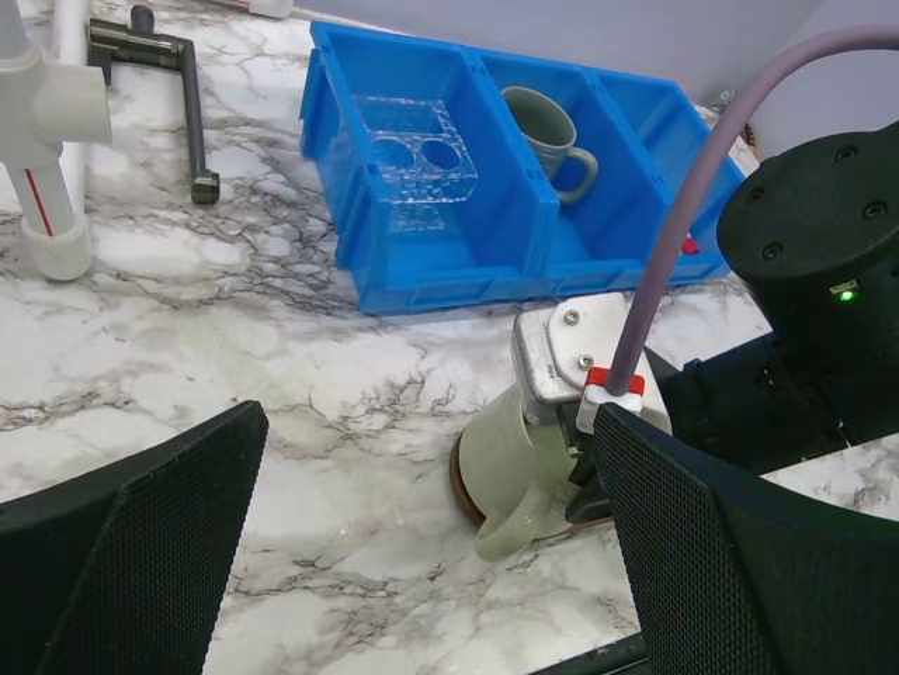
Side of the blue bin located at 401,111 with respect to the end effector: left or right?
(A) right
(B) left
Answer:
B
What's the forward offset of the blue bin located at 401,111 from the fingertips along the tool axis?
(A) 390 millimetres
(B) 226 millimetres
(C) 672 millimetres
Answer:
A
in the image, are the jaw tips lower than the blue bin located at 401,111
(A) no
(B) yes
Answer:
B
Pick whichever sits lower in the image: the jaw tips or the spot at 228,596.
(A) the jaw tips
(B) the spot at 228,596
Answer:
B
